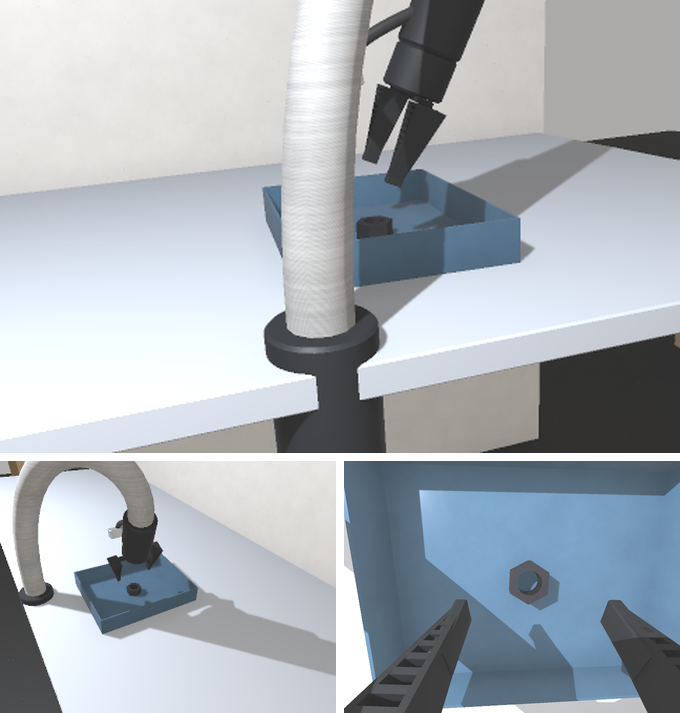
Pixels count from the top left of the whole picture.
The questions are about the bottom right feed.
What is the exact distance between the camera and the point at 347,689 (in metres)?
0.195

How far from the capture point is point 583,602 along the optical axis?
7.54 inches

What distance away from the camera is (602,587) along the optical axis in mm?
190

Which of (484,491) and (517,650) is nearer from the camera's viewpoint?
(484,491)

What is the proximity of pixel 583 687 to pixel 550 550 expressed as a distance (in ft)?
0.496

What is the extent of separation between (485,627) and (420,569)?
0.095 metres

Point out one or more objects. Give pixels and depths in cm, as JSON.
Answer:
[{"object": "nut", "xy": [538, 588], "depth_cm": 16.9}, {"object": "tray", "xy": [497, 528], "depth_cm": 17.1}]

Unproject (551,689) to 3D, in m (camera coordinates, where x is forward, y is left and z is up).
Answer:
(0.173, -0.042, -0.107)

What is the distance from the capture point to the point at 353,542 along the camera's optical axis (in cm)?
12.5

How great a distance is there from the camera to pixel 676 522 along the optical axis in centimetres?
16.4

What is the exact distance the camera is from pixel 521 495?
16.7 cm

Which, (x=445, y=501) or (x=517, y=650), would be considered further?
(x=517, y=650)

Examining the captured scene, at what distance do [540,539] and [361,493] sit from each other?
16.0 centimetres

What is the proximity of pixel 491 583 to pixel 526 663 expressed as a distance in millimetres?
107

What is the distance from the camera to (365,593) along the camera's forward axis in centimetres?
13.5

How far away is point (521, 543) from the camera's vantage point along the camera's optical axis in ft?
0.575

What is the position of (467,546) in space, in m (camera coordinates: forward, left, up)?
(0.172, 0.046, 0.043)
